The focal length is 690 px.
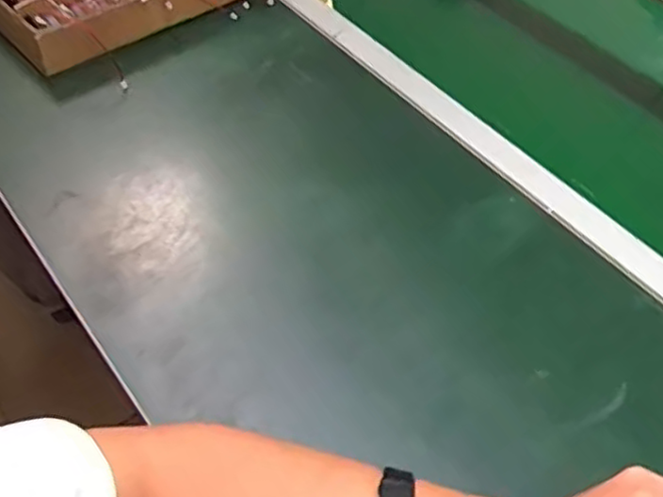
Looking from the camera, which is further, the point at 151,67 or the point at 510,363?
the point at 151,67

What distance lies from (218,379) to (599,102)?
1.149 m

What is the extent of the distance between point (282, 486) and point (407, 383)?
14.3 cm

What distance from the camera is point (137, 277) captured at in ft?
1.988

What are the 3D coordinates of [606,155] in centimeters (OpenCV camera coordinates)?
(59.7, -20.1, 145.0)

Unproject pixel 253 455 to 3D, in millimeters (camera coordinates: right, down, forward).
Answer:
(-47, 128, 442)

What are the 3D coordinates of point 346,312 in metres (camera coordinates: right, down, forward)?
(0.013, 0.053, 0.588)

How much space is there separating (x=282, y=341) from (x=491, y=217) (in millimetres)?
231

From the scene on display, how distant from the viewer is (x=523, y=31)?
4.462ft

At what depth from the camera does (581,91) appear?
1405 millimetres

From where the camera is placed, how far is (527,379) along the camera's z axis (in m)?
0.533

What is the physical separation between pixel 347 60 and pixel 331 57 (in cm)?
1.9

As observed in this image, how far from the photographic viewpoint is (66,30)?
769mm

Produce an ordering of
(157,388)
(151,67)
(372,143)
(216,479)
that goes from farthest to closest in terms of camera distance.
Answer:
(151,67) → (372,143) → (157,388) → (216,479)

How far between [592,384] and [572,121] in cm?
102.2

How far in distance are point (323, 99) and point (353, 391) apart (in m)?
0.345

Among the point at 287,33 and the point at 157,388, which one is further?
the point at 287,33

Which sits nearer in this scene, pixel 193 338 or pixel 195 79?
pixel 193 338

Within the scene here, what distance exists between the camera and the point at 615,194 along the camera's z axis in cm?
147.5

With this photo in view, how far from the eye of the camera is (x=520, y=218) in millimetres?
643

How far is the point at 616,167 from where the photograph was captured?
1.449 metres

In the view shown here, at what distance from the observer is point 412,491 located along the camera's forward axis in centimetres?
42.8

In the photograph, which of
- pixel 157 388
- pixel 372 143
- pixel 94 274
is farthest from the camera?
pixel 372 143
